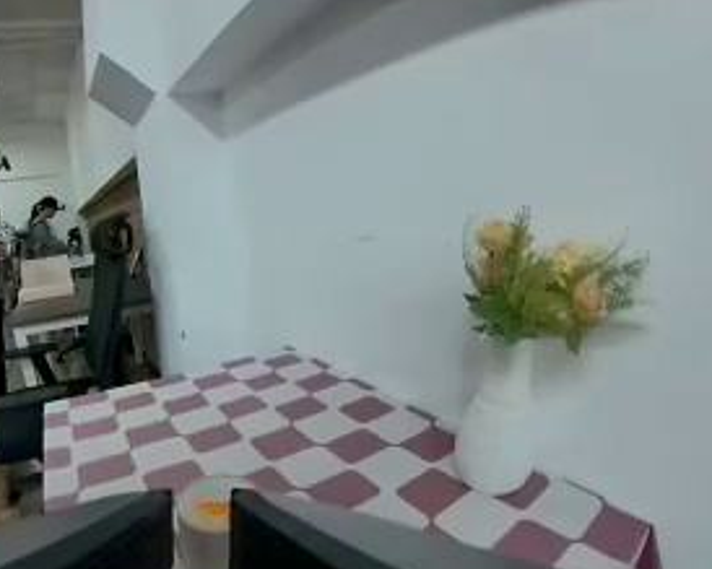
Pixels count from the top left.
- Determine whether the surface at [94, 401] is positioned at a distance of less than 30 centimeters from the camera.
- No.
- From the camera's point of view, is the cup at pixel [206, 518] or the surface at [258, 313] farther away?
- That's the surface at [258, 313].
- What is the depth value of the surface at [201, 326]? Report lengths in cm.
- Maybe 113.9 centimeters.
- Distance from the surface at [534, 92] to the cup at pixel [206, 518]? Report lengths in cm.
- It's about 58.7 centimeters.
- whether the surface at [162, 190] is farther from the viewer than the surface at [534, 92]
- Yes.
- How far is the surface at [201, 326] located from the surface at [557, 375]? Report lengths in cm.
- About 96.7 centimeters apart.
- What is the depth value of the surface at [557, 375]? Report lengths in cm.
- Roughly 49.9 centimeters.
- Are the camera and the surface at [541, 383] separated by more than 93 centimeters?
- No.
